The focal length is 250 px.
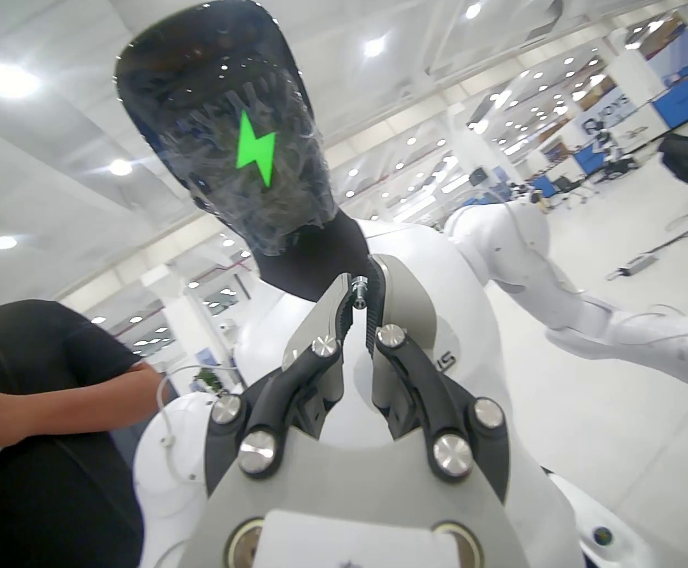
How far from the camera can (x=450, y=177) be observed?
15.092 ft

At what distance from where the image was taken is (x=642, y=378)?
1072 millimetres

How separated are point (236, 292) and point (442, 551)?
4.922 m

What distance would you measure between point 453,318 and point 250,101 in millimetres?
291

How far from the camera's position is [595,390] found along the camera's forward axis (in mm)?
1175

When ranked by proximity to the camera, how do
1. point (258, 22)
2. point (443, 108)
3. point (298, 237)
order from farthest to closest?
point (443, 108) > point (298, 237) > point (258, 22)

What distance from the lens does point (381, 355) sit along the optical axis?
0.085 metres

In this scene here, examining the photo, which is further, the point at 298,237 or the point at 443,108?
the point at 443,108

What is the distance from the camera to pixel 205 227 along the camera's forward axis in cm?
380.0

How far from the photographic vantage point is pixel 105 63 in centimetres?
203.7

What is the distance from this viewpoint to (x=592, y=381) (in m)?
1.220

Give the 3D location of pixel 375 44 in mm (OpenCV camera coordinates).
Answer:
(393, -2937, 2785)

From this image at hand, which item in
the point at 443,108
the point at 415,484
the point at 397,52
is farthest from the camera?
the point at 443,108

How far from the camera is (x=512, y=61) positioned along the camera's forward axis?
3570 mm

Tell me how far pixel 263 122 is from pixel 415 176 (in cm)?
517.9

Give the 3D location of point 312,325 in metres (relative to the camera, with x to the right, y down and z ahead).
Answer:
(-0.012, 0.016, 0.099)

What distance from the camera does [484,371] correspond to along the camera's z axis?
269mm

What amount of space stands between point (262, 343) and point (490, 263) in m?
0.326

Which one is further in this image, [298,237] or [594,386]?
[594,386]

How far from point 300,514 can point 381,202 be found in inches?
203.50

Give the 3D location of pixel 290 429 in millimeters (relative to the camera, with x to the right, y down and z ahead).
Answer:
(-13, 36, 67)

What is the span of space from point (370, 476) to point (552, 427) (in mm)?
1649
